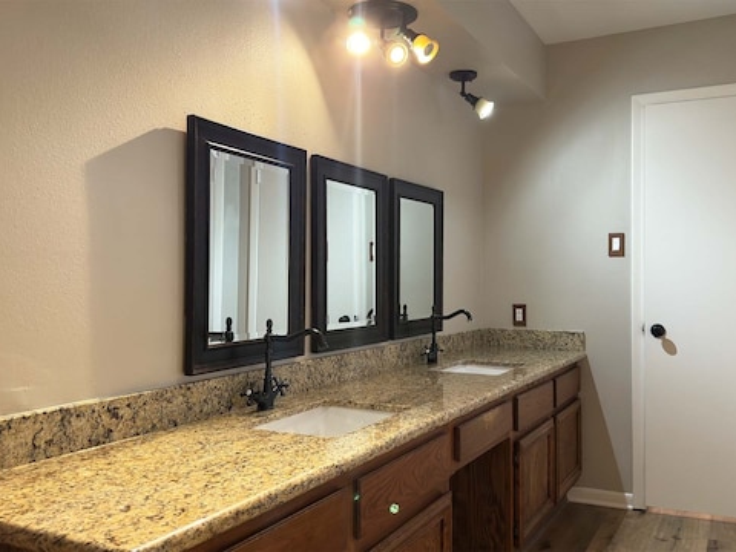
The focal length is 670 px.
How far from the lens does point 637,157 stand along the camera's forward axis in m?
3.45

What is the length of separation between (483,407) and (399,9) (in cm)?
142

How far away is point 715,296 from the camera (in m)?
3.27

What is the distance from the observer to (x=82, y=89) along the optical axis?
1509mm

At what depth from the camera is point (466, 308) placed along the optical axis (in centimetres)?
357

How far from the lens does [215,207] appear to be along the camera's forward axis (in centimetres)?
187

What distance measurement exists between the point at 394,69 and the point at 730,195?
5.82 feet

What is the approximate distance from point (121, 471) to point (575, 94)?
3104 mm

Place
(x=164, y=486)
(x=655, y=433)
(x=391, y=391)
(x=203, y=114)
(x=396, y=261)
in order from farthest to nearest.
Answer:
(x=655, y=433)
(x=396, y=261)
(x=391, y=391)
(x=203, y=114)
(x=164, y=486)

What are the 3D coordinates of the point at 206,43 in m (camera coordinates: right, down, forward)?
(-0.45, -0.64, 1.87)

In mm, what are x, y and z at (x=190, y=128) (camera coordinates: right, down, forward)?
(-471, -394, 1789)

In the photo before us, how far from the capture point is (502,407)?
2418mm

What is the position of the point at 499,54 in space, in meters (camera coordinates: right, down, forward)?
(0.59, -0.99, 2.98)

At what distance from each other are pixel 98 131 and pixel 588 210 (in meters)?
2.69

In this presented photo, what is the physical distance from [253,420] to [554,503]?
1827 millimetres

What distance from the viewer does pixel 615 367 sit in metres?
3.48

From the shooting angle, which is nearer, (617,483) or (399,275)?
(399,275)

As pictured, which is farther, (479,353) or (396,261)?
(479,353)

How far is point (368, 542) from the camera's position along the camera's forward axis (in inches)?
61.9

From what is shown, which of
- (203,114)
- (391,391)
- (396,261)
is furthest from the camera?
(396,261)

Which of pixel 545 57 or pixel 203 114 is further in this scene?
pixel 545 57

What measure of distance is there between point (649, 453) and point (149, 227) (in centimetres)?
283

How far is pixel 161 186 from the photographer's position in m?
1.71
